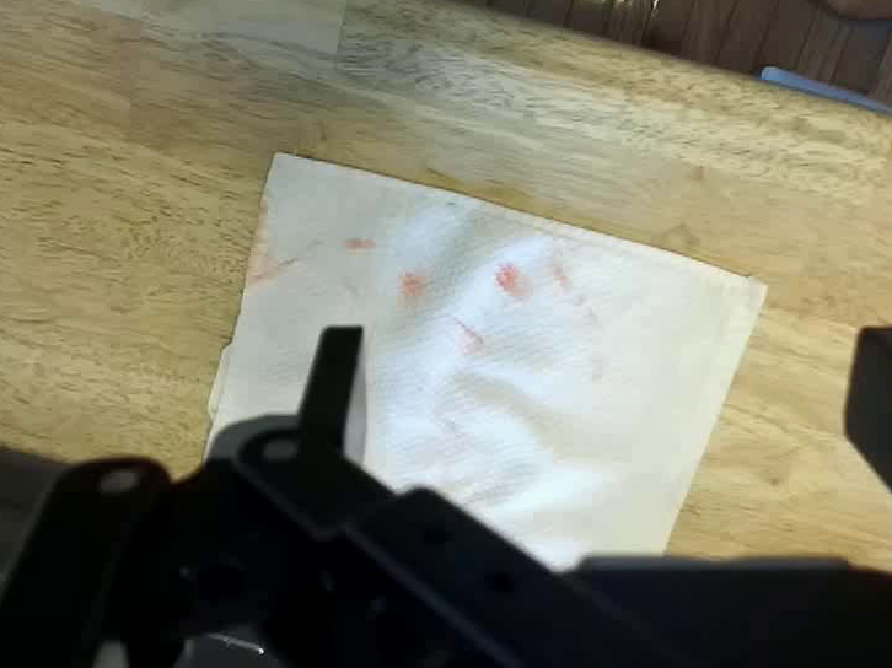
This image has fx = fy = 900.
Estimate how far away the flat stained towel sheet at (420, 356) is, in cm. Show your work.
Physical span ≈ 27.6 cm
Edge pixels: (239, 306), (709, 436)
Span in the image = √((709 − 239)² + (436 − 306)²) = 488 px
Distance = focal length × physical span ÷ span in the image = 900 × 27.6 ÷ 488 = 50.9 cm
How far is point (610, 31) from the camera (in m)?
1.354
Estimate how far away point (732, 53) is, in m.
1.358
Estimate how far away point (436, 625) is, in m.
0.082
